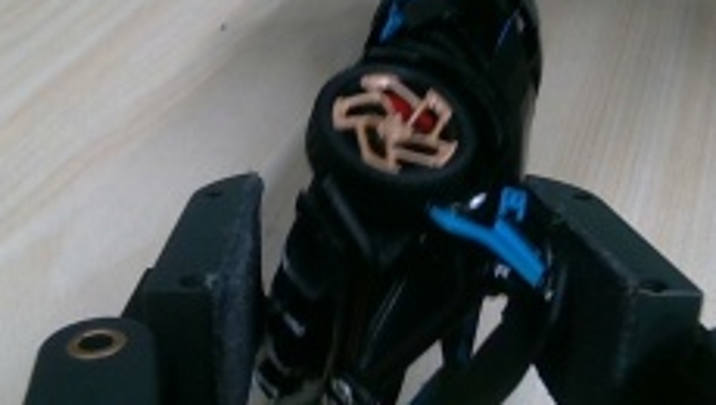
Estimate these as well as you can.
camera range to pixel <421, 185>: 8.8cm
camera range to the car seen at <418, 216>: 8.9cm
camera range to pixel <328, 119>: 9.3cm
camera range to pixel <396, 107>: 9.5cm
